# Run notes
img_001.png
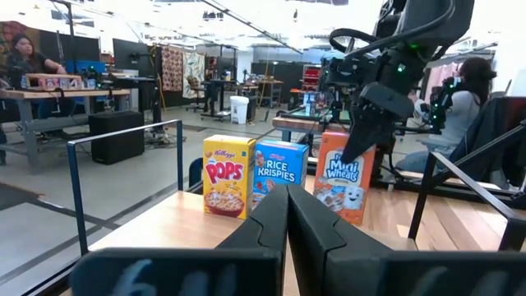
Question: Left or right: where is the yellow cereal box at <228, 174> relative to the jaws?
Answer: left

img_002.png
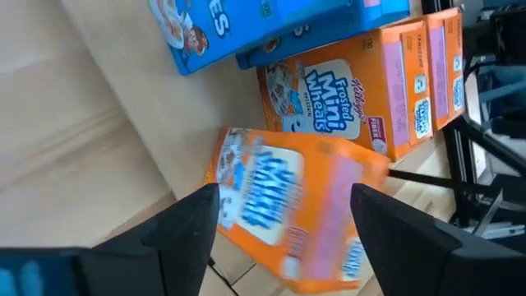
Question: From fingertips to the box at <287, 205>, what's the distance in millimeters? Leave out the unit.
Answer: 35

